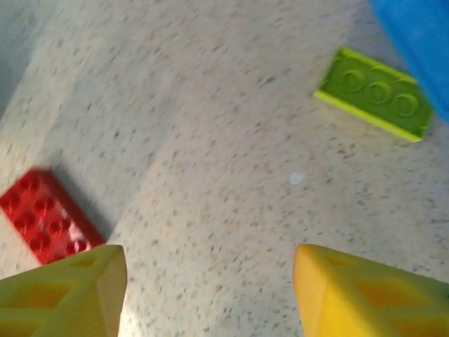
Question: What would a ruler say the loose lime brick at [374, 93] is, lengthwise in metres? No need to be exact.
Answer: 0.06

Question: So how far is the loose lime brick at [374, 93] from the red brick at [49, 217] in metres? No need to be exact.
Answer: 0.21

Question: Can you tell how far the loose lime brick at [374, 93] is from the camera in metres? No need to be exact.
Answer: 0.19

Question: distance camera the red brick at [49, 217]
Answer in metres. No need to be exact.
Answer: 0.20

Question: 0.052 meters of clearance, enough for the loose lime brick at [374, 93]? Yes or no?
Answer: Yes

